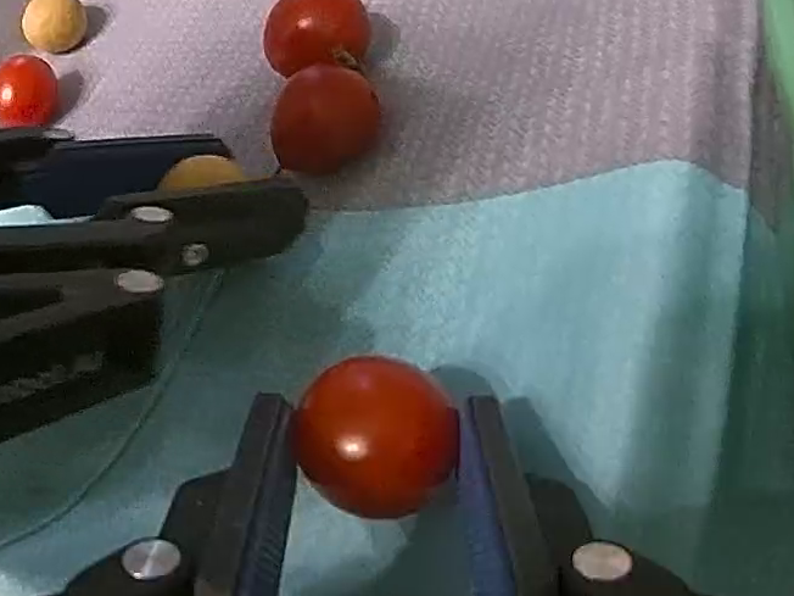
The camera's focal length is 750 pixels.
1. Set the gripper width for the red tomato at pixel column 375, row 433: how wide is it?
2.6 cm
